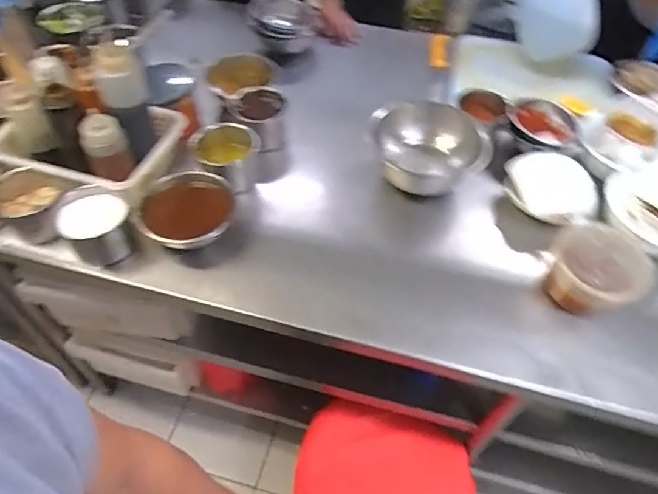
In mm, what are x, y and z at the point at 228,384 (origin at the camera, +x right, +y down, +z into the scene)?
(-272, 373, 1316)

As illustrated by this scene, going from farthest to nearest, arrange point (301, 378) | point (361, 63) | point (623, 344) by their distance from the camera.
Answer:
point (361, 63) > point (301, 378) > point (623, 344)

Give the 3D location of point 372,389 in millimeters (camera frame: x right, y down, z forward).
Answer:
(93, 307, 1042)

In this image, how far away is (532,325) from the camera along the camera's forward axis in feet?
2.89

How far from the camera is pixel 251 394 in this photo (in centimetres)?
133.2

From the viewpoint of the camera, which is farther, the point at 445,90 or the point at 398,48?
the point at 398,48

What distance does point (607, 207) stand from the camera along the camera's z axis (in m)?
0.93

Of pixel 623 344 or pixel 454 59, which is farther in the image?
pixel 454 59

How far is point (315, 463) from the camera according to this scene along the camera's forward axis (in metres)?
1.03

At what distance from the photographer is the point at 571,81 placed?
126.2cm

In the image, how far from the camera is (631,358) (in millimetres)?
821

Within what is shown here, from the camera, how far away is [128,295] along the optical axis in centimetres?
92.5

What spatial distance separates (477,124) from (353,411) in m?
0.66

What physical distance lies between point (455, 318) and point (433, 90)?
2.127 ft

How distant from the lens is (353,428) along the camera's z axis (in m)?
1.06

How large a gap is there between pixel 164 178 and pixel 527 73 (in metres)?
0.98

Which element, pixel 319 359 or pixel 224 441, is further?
pixel 224 441

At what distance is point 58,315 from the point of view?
1.10 metres

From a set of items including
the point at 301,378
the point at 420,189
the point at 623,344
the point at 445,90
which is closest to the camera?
the point at 623,344

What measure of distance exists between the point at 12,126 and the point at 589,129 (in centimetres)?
119.4

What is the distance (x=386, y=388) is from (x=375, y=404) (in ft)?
0.17

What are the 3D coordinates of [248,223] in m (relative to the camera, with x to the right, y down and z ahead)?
(-0.167, -0.048, 1.008)

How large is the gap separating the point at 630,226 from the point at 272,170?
29.20 inches
